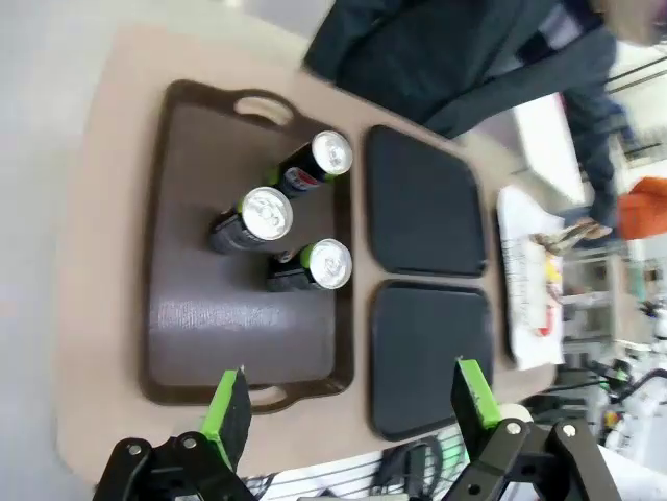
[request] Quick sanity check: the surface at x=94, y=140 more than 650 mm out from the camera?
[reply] no
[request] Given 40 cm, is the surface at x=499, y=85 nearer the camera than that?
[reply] no
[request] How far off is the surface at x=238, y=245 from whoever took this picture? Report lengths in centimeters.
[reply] 39.7 cm
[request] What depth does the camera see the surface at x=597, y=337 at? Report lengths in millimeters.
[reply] 2246 mm
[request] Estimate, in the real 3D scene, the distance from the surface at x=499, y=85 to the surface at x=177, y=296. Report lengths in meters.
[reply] 0.645 m
